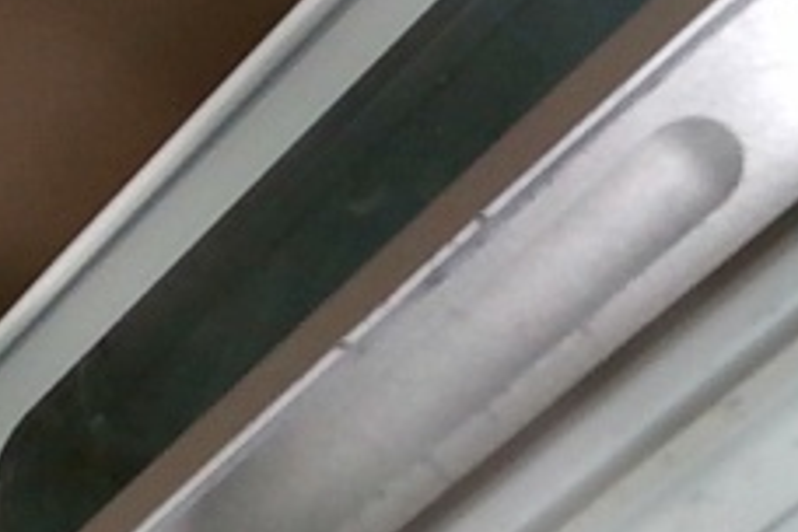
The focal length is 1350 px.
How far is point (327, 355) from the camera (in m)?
0.145
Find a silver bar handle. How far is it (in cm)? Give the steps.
Position in the image: (498, 320)
Edges: (352, 278), (496, 449)
Span in the image = √((496 − 352)² + (449 − 278)²) = 224 px
Physical span ≈ 2.5 cm
Distance = focal length × physical span ÷ span in the image = 1350 × 2.5 ÷ 224 = 15.1 cm
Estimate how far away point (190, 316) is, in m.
0.258
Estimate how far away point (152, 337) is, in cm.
26.4
